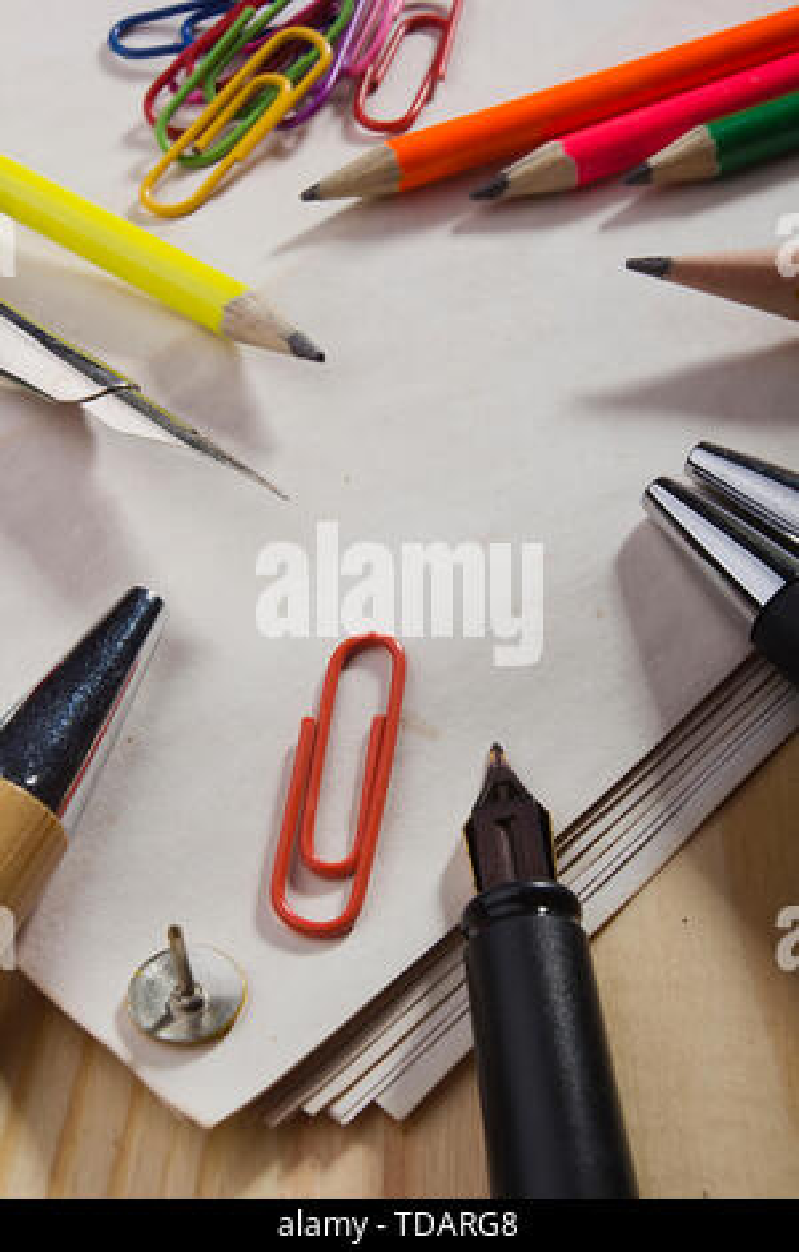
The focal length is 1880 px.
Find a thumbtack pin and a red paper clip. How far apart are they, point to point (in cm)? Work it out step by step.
Thumbtack pin: at (187, 994), depth ≈ 14.3 cm
Red paper clip: at (312, 784), depth ≈ 15.5 cm
Offset in the image plane ≈ 1.8 cm
Depth offset = 15.5 - 14.3 = 1.2 cm
Distance = √(offset in the image plane² + depth offset²) = √(1.8² + 1.2²) = 2.2 cm
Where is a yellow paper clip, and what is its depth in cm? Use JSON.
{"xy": [233, 110], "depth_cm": 21.9}
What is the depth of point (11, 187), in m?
0.20
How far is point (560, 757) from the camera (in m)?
0.16
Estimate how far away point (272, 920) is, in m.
0.15
